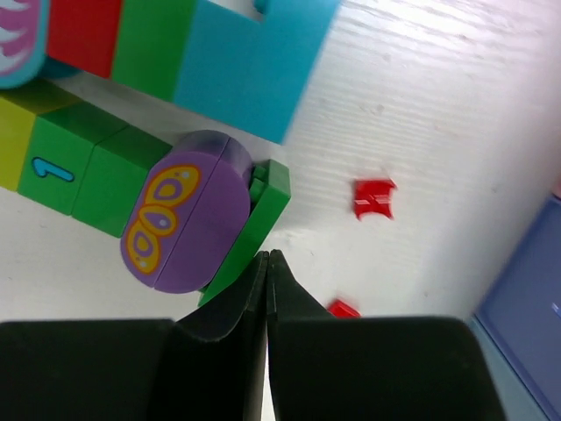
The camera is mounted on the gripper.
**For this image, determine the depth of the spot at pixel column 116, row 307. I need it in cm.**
18.5 centimeters.

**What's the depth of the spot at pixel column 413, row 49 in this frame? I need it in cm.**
13.0 centimeters.

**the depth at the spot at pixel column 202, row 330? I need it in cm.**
6.9 centimeters.

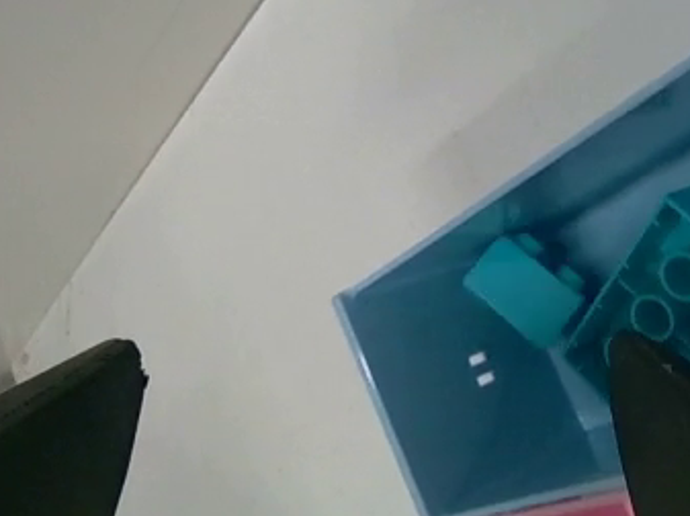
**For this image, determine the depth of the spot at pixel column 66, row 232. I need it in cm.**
55.5 centimeters.

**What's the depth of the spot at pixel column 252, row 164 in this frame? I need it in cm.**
40.8 centimeters.

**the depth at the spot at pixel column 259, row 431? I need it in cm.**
45.6 centimeters.

